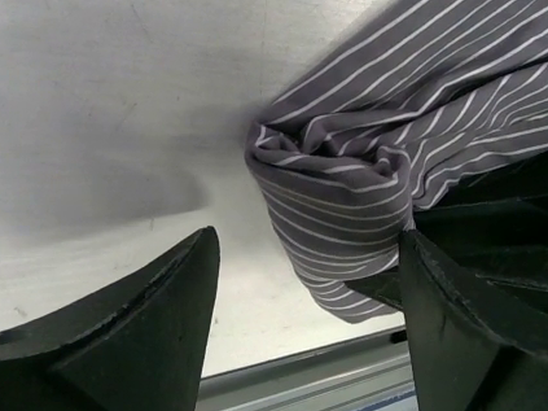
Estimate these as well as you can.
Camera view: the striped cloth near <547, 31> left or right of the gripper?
right
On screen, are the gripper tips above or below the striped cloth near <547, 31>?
Below
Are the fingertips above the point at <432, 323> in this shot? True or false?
True
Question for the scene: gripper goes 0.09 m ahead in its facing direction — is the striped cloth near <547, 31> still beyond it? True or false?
False
